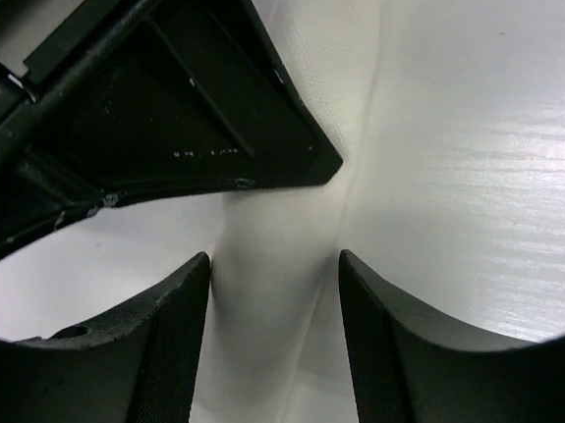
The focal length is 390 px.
1. How far is the spot at pixel column 203, row 192 from where the picture was taken?
4.2 inches
2. What distance separates the spot at pixel column 332, row 363 from the camera?
6.1 inches
3. Tell me how far into the scene the spot at pixel column 475, row 18 sits, measured from the camera.
5.3 inches
4. From the viewpoint of this shot, is the spot at pixel column 85, row 268 under 4 inches away? True or false?
false
